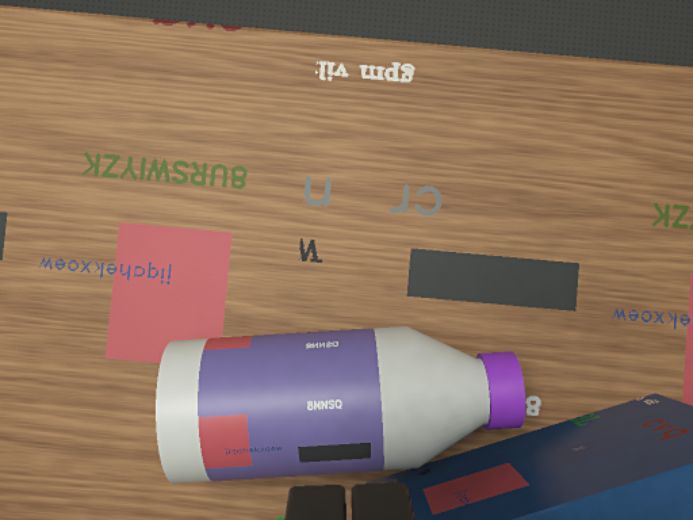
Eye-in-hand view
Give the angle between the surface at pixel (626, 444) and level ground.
~90 deg
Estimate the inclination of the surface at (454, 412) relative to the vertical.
~59 deg
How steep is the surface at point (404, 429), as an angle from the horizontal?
~16 deg
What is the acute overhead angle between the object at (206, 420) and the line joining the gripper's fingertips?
~2 deg
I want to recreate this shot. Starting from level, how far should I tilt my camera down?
~88 deg
